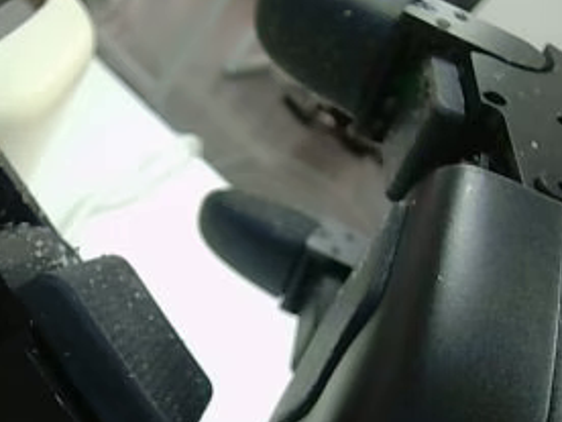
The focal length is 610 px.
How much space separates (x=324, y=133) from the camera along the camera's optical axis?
331.0 cm

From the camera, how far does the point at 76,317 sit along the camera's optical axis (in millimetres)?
63

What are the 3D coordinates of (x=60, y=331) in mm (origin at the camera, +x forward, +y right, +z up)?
(63, -23, -13)

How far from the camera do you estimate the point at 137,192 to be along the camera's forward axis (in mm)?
508

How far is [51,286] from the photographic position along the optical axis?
2.48 inches

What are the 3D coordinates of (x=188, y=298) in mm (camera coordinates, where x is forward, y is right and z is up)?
(447, -69, -65)

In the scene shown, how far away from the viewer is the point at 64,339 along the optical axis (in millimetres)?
63

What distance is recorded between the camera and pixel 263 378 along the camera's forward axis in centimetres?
42.8

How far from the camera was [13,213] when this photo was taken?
77mm

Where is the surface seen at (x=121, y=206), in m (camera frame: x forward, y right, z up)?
(0.484, -0.126, 0.003)

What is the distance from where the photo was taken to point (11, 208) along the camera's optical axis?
77 mm

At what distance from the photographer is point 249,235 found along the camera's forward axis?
0.175 metres
